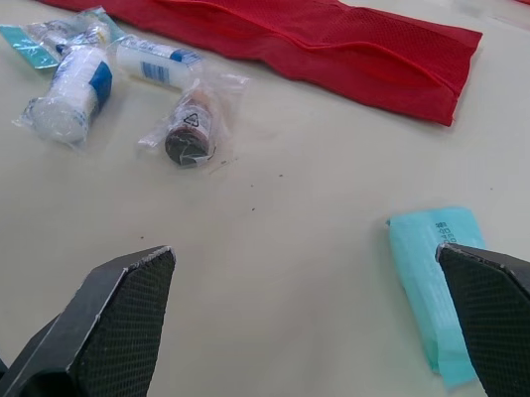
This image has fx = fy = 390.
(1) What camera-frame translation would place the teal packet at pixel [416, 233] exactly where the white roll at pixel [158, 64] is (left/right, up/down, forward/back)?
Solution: Left 164 mm, then up 133 mm, then forward 93 mm.
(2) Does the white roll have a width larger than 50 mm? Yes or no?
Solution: No.
